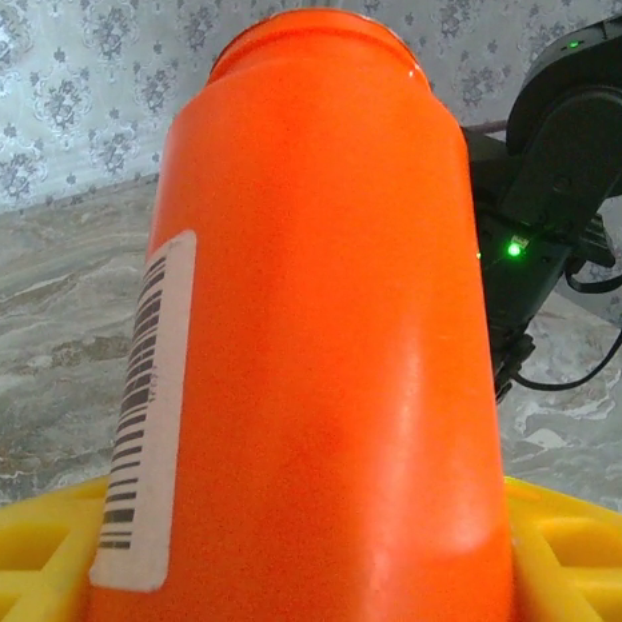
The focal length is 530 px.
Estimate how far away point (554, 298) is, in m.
0.596
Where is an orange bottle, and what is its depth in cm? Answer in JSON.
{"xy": [314, 315], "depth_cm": 5.7}
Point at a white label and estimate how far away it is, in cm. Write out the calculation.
Pixel: (147, 409)
Edges: (125, 590), (189, 231)
Size in pixels = √((189 − 125)² + (590 − 231)²) = 365 px
Physical size ≈ 4.1 cm
Depth = focal length × physical size / size in pixels = 530 × 4.1 / 365 = 6.0 cm
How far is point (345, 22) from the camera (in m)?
0.079
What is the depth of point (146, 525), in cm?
5.4
